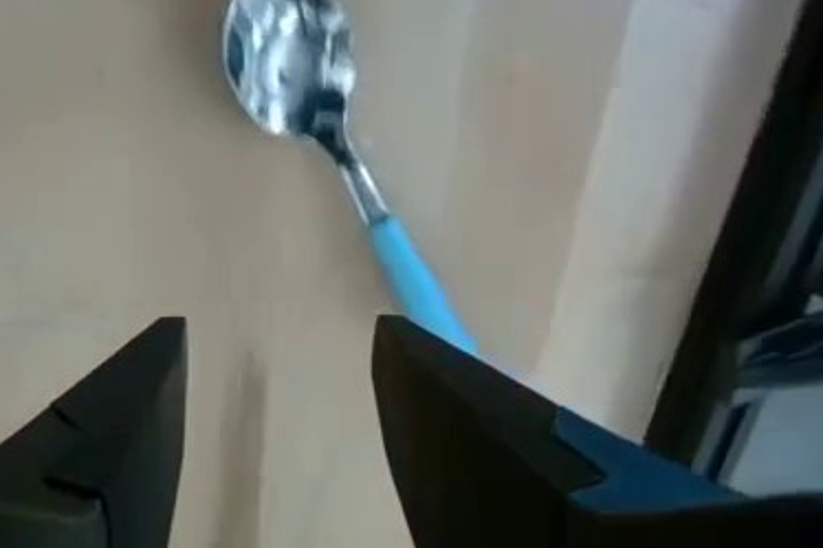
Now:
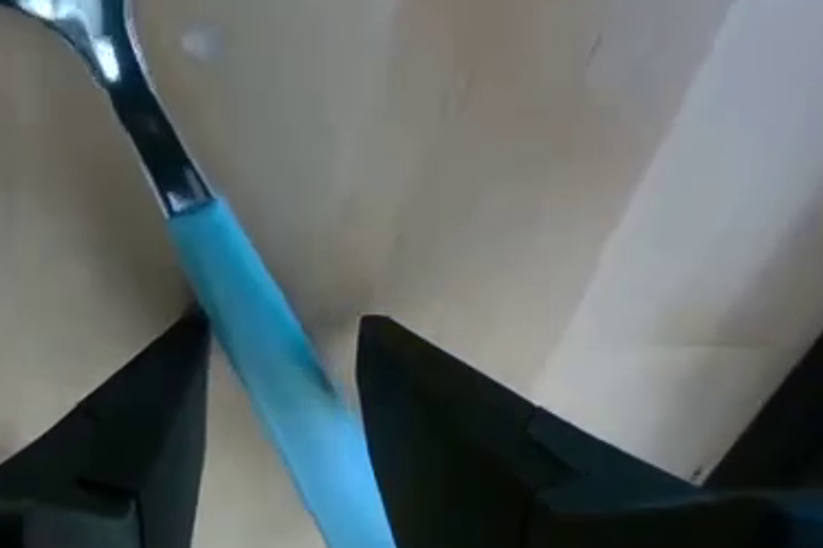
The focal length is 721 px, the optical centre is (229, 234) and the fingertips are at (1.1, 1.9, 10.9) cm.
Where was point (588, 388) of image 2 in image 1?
[582, 314]
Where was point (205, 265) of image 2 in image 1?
[388, 257]
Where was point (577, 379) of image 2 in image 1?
[575, 310]
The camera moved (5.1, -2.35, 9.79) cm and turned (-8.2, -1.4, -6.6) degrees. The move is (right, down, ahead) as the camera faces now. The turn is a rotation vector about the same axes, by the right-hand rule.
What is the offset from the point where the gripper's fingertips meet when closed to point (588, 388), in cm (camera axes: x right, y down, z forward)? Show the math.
Same point in image 1: (582, 314)
Lens distortion: small
With the camera's turn undone = (582, 314) rotated by (8.2, 1.4, 6.6) degrees = (595, 252)
Parallax in y = 252 - 388 = -136 px
Pixels from centre = 252 - 234 = 18 px
Depth = (focal length · move down - pixels from centre · move ahead) / parallax = (721 · (-2.35) - 18 · 9.79) / (-136) = (-1694.35 - 176.22) / (-136) = -1870.57 / (-136) = 13.8 cm
Right of the camera = (x - centre x) · depth / focal length = (588 - 229) · 13.8 / 721 = 6.9 cm
Down from the camera = (y - centre y) · depth / focal length = (388 - 234) · 13.8 / 721 = 2.9 cm
From the fingertips = (right, down, depth) - fingertips = (6.9, 2.9, 13.8) - (1.1, 1.9, 10.9) = (5.8, 1.0, 2.9) cm
Is that point where the fingertips would close? no
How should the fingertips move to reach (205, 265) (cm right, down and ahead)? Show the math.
Same point in image 1: (388, 257)
Lens distortion: small
With the camera's turn undone = (388, 257) rotated by (8.2, 1.4, 6.6) degrees = (409, 173)
Parallax in x = 409 - 205 = 204 px
Pixels from centre = 409 - 229 = 180 px
Depth = (focal length · move right - pixels from centre · move ahead) / parallax = (721 · 5.1 - 180 · 9.79) / 204 = (3677.1 - 1762.2) / 204 = 1914.9 / 204 = 9.4 cm
Right of the camera = (x - centre x) · depth / focal length = (205 - 229) · 9.4 / 721 = -0.3 cm
Down from the camera = (y - centre y) · depth / focal length = (265 - 234) · 9.4 / 721 = 0.4 cm
From the fingertips = (right, down, depth) - fingertips = (-0.3, 0.4, 9.4) - (1.1, 1.9, 10.9) = (-1.4, -1.5, -1.5) cm
Is that point where the fingertips would close? no
